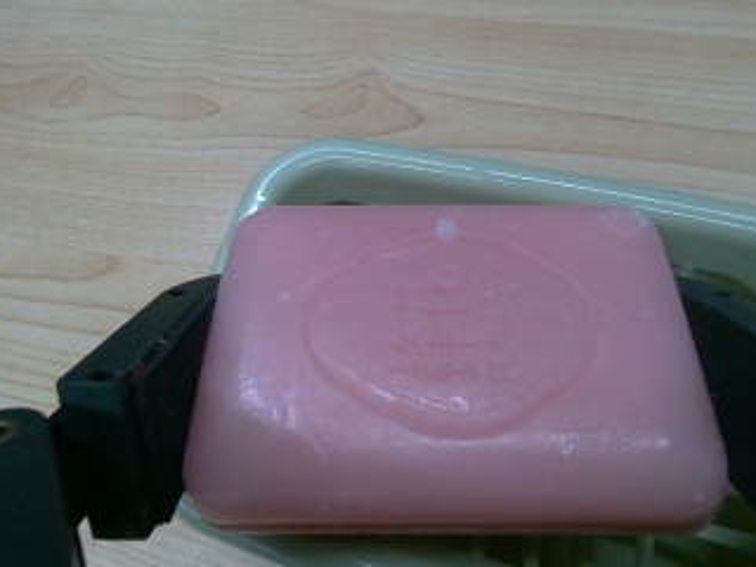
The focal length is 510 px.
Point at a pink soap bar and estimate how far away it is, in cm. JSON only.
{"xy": [452, 386], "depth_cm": 7.2}
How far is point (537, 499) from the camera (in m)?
0.07
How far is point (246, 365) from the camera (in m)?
0.07
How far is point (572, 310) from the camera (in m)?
0.08
